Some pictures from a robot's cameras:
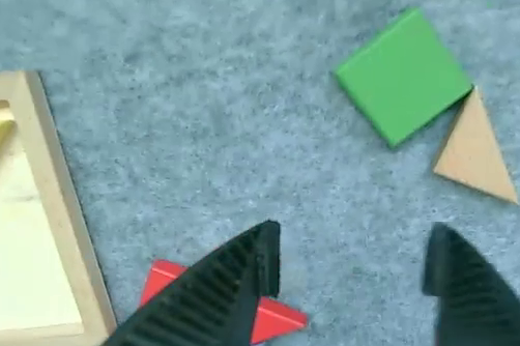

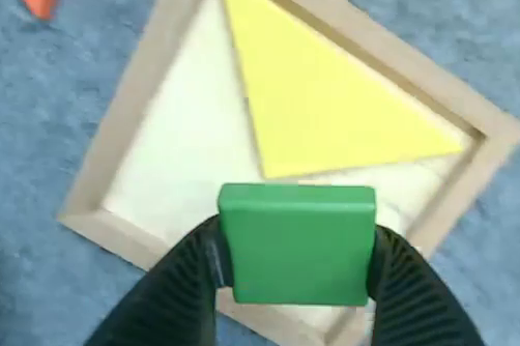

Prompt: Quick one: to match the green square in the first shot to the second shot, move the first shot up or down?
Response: down

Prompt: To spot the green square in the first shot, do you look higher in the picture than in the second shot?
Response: yes

